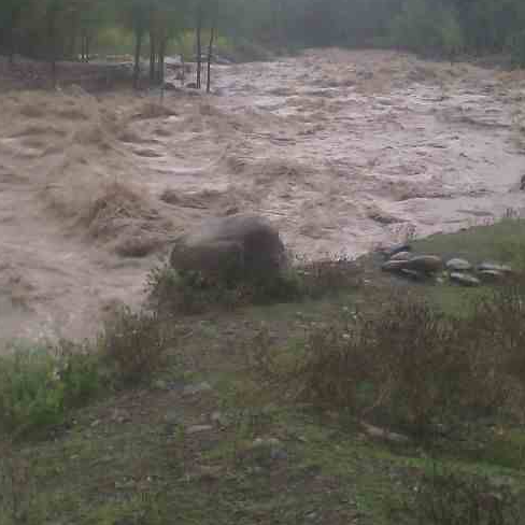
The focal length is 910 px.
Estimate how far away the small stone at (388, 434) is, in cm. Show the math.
Edge pixels: (361, 427), (410, 441)
True size ≈ 32.7 cm
Size in the image = √((410 − 361)² + (441 − 427)²) = 51 px
Distance = focal length × true size ÷ size in the image = 910 × 32.7 ÷ 51 = 583.5 cm
